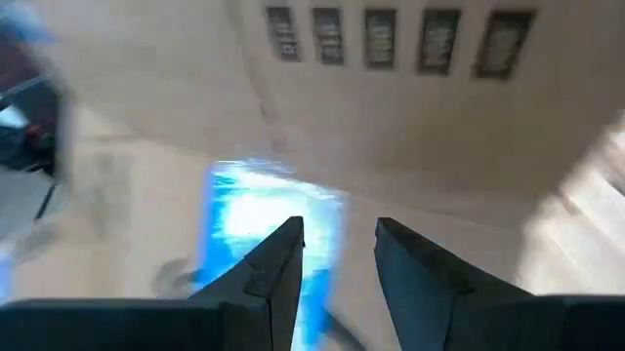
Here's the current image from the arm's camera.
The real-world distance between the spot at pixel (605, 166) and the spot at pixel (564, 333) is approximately 17.4 inches.
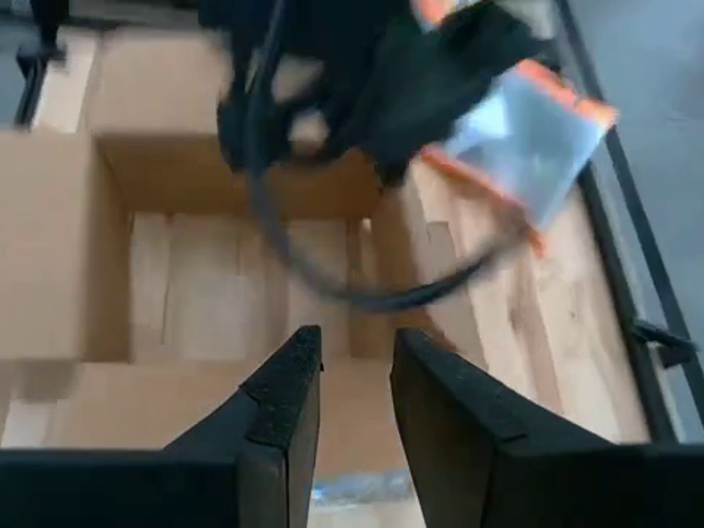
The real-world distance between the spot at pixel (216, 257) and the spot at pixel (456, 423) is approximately 19.4 inches.
